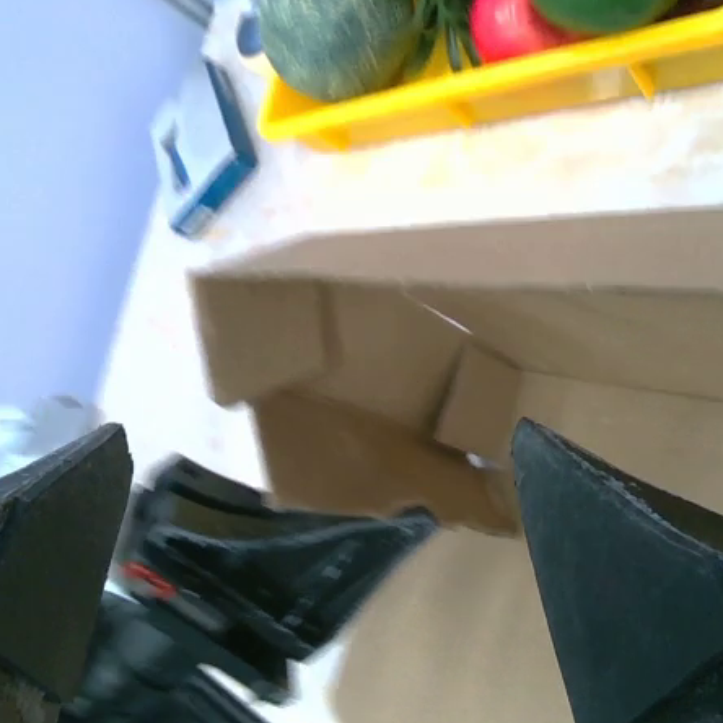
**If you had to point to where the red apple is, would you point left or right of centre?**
Right.

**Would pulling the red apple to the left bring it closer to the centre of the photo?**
Yes.

